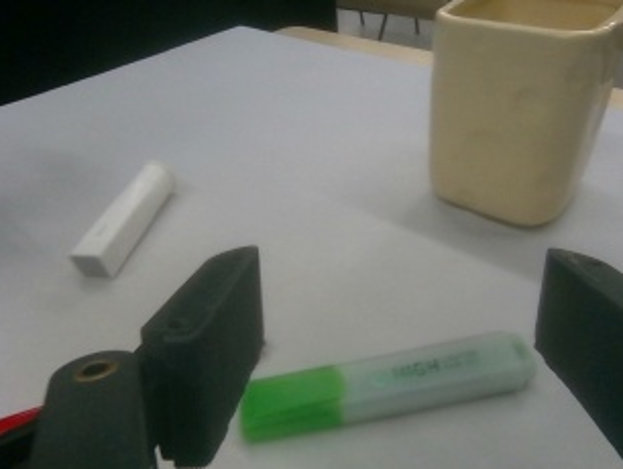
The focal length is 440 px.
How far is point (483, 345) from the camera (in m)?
0.184
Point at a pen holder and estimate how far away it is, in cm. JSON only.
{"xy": [526, 54], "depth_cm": 20.1}
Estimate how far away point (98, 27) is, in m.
0.937
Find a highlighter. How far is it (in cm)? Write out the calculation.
Pixel: (328, 396)
Edge pixels: (380, 358), (391, 414)
Span in pixels = sqrt((391 - 380)^2 + (414 - 358)^2) = 57 px
True span: about 2.2 cm
Distance from the camera = focal length * true span / span in pixels = 440 * 2.2 / 57 = 17.0 cm
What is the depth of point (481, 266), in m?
0.242
